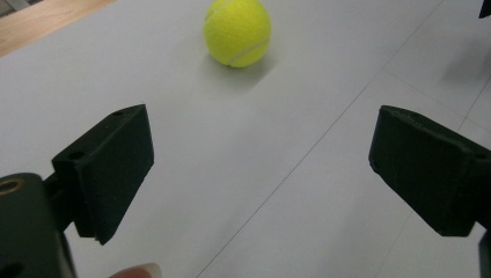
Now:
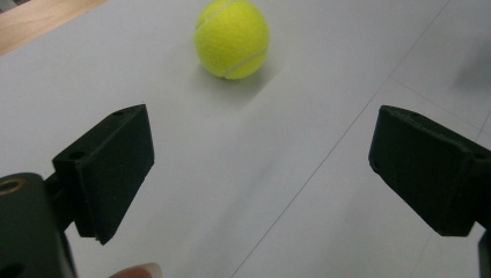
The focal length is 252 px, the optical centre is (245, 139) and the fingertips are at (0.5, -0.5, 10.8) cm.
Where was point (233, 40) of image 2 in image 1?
[238, 29]
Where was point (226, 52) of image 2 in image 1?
[232, 40]
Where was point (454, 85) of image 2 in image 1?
[443, 77]
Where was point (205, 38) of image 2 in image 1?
[213, 27]
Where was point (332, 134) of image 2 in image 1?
[327, 119]
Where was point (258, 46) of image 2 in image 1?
[261, 36]
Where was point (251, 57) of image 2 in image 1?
[255, 45]
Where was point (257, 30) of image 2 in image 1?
[260, 21]
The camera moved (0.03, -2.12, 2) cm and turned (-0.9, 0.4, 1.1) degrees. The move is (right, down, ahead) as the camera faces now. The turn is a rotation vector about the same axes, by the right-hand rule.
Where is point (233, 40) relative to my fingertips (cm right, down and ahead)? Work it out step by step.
Match in image 1: (238, 29)
Lens distortion: small
Without the rotation = (238, 29) rotated by (0.9, -0.4, -1.1) degrees = (234, 24)
Shift in y = 24 - 40 = -16 px
Pixels from centre = 24 - 139 = -115 px
Depth = (focal length * move down - pixels from centre * move ahead) / shift = (252 * (-2.12) - (-115) * 2) / (-16) = (-534.24 - (-230)) / (-16) = -304.24 / (-16) = 19.0 cm
Right of the camera = (x - centre x) * depth / focal length = (233 - 245) * 19.0 / 252 = -0.9 cm
Down from the camera = (y - centre y) * depth / focal length = (40 - 139) * 19.0 / 252 = -7.5 cm
From the fingertips = (right, down, depth) - fingertips = (-0.9, -7.5, 19.0) - (0.5, -0.5, 10.8) = (-1.4, -7.0, 8.2) cm
If I closed now, would that point be between the fingertips? no
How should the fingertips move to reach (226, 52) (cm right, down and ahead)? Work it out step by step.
Match in image 1: (232, 40)
Lens distortion: small
Without the rotation = (232, 40) rotated by (0.9, -0.4, -1.1) degrees = (228, 36)
Shift in y = 36 - 52 = -16 px
Pixels from centre = 36 - 139 = -103 px
Depth = (focal length * move down - pixels from centre * move ahead) / shift = (252 * (-2.12) - (-103) * 2) / (-16) = (-534.24 - (-206)) / (-16) = -328.24 / (-16) = 20.5 cm
Right of the camera = (x - centre x) * depth / focal length = (226 - 245) * 20.5 / 252 = -1.5 cm
Down from the camera = (y - centre y) * depth / focal length = (52 - 139) * 20.5 / 252 = -7.1 cm
From the fingertips = (right, down, depth) - fingertips = (-1.5, -7.1, 20.5) - (0.5, -0.5, 10.8) = (-2.0, -6.6, 9.7) cm
If I closed now, would that point be between the fingertips? no
